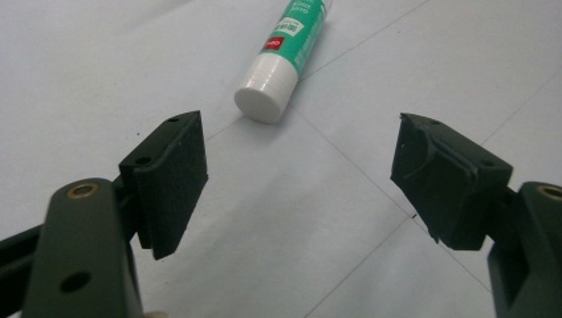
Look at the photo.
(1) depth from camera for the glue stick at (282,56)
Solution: about 5.7 inches
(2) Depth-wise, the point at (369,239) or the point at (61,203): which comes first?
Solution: the point at (61,203)
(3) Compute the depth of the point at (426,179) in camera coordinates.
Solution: about 3.6 inches
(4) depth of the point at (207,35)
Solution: about 7.5 inches
